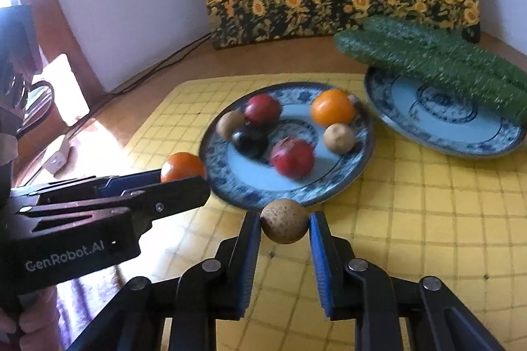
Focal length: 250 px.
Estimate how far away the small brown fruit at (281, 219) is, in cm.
13.0
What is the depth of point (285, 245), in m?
0.153
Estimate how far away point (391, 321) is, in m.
0.051
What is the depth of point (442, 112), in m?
0.197
